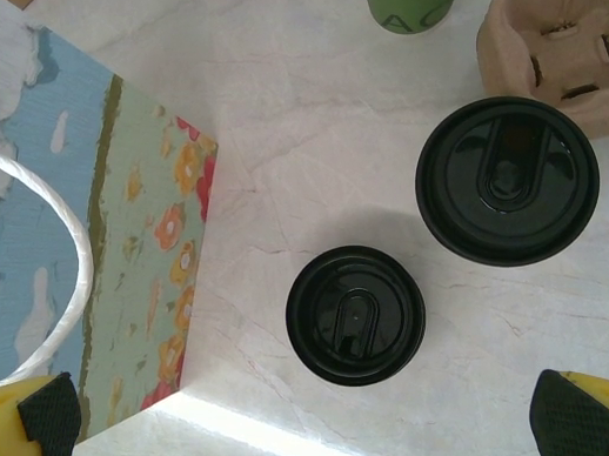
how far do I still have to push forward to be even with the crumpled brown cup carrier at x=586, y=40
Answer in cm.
That'd be 25 cm.
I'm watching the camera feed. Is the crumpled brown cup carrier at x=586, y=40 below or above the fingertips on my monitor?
The crumpled brown cup carrier at x=586, y=40 appears above the fingertips in the image.
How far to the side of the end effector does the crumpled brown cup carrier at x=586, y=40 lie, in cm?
Roughly 18 cm to the right.
